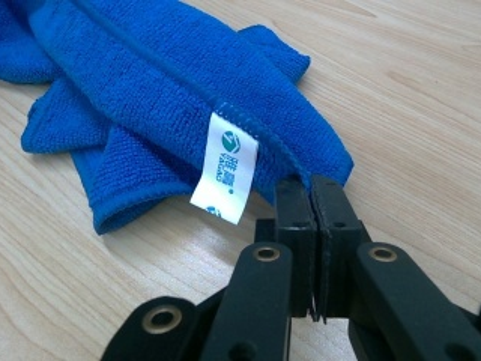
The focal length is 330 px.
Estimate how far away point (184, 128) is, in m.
0.132
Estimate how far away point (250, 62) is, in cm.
15.2
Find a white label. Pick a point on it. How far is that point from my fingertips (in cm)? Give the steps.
Where the fingertips would meet: at (301, 199), depth ≈ 11.2 cm
White label: at (226, 170), depth ≈ 11.1 cm
Forward = object depth − fingertip depth = 11.1 − 11.2 = -0.1 cm
Right of the fingertips ≈ -2.6 cm
Down from the fingertips ≈ -1.0 cm
Distance = √(forward² + right² + down²) = √((-0.1)² + (-2.6)² + (-1.0)²) = 2.8 cm
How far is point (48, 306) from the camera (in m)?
0.127
